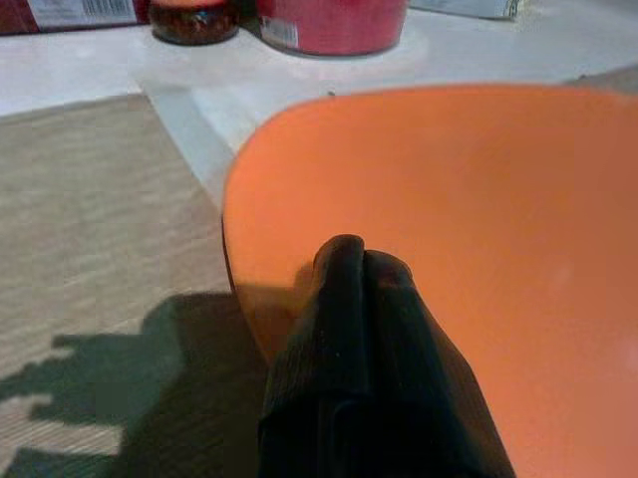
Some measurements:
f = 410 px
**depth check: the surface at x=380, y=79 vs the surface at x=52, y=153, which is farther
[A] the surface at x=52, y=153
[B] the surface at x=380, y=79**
[B]

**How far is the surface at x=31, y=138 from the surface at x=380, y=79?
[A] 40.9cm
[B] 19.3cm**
[B]

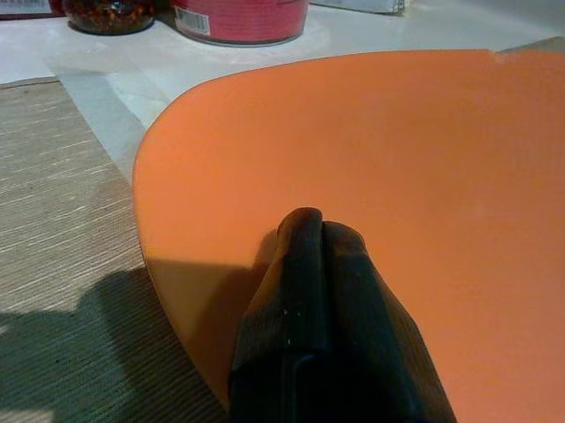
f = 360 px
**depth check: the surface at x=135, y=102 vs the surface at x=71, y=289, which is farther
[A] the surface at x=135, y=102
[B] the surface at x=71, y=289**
[A]

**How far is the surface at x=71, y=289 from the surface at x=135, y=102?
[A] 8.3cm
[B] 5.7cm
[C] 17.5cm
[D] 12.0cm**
[D]

